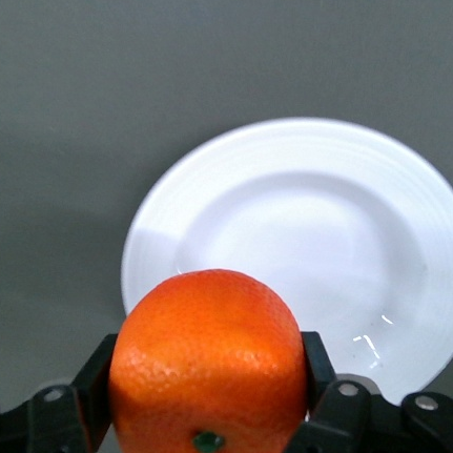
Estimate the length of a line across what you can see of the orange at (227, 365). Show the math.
True size ≈ 5.9 cm
Opposite edges: (111, 365), (304, 365)
Size in pixels = 304 − 111 = 193 px
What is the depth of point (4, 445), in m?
0.10
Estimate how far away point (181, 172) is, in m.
0.23
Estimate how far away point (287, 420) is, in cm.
12.1
